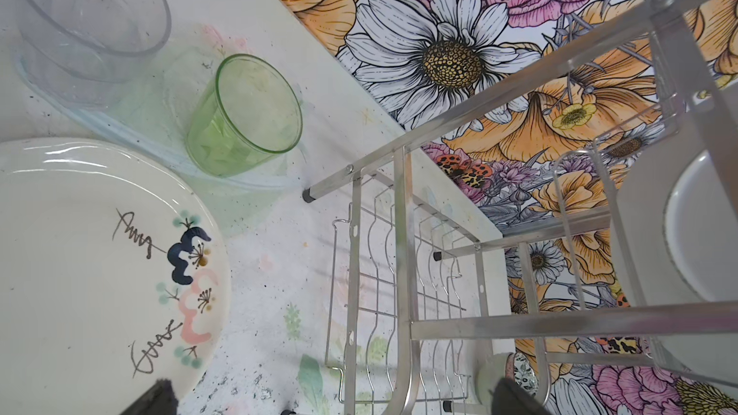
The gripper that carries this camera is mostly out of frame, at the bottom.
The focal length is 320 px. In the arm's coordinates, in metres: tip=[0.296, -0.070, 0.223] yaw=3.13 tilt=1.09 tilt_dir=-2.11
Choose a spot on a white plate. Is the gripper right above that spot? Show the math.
White plate: at (39, 291)
Where the gripper would land: (130, 381)
Error right in the image ≈ -0.065 m
Error up in the image ≈ 0.053 m
Image right, in the arm's axes = (cos(yaw), sin(yaw)) = (cos(3.13), sin(3.13)) = (-1.000, 0.012)
Image up, in the arm's axes = (-sin(yaw), cos(yaw)) = (-0.012, -1.000)
Move = error right · image right + error up · image up = -0.065 · (-1.000, 0.012) + 0.053 · (-0.012, -1.000) = (0.064, -0.054) m
Target = tip + move = (0.296, -0.070) + (0.064, -0.054) = (0.360, -0.124) m
Length of the move = √(0.064² + (-0.054)²) = 0.084 m
Lined up (within 0.02 m)? 0.084 ≥ 0.02, so no
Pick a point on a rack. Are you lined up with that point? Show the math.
Rack: at (410, 254)
Where the gripper would land: (130, 381)
Error right in the image ≈ 0.143 m
Error up in the image ≈ 0.086 m
Image right, in the arm's axes = (cos(yaw), sin(yaw)) = (cos(3.13), sin(3.13)) = (-1.000, 0.012)
Image up, in the arm's axes = (-sin(yaw), cos(yaw)) = (-0.012, -1.000)
Move = error right · image right + error up · image up = 0.143 · (-1.000, 0.012) + 0.086 · (-0.012, -1.000) = (-0.144, -0.084) m
Target = tip + move = (0.296, -0.070) + (-0.144, -0.084) = (0.152, -0.154) m
Length of the move = √((-0.144)² + (-0.084)²) = 0.167 m
Lined up (within 0.02 m)? 0.167 ≥ 0.02, so no
